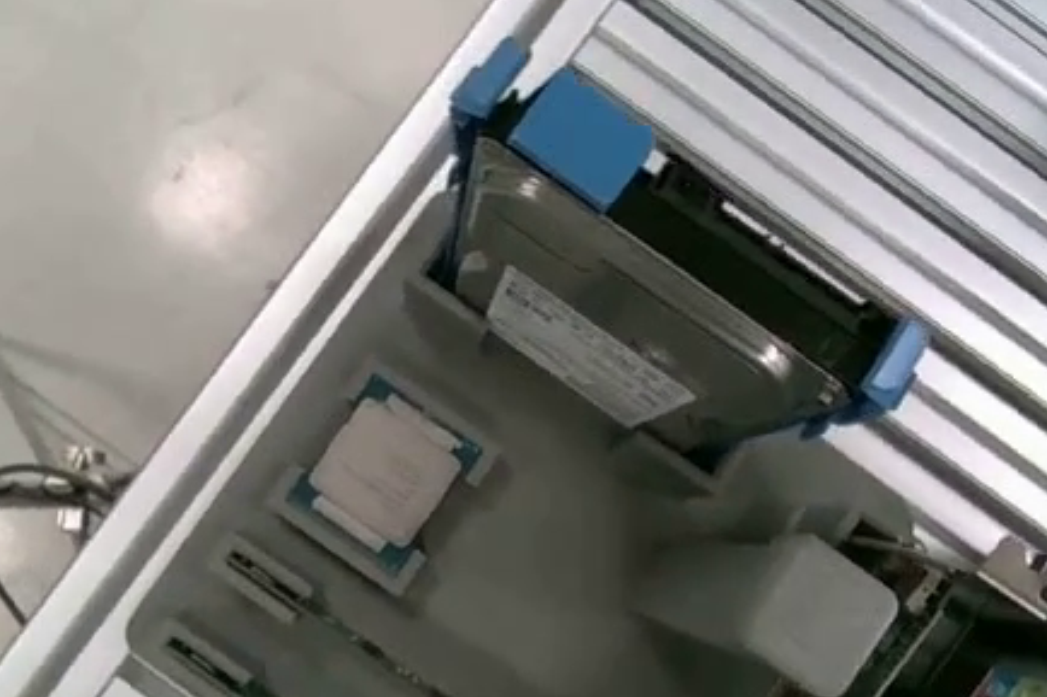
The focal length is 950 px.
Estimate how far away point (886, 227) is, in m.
0.36
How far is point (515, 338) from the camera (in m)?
0.32
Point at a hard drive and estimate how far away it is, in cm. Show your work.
Location: (657, 302)
Edges: (470, 161), (821, 417)
Size in pixels = √((821 − 470)² + (417 − 161)²) = 434 px
True size ≈ 10.0 cm
Depth = focal length × true size / size in pixels = 950 × 10.0 / 434 = 21.9 cm
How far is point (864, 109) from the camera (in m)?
0.36
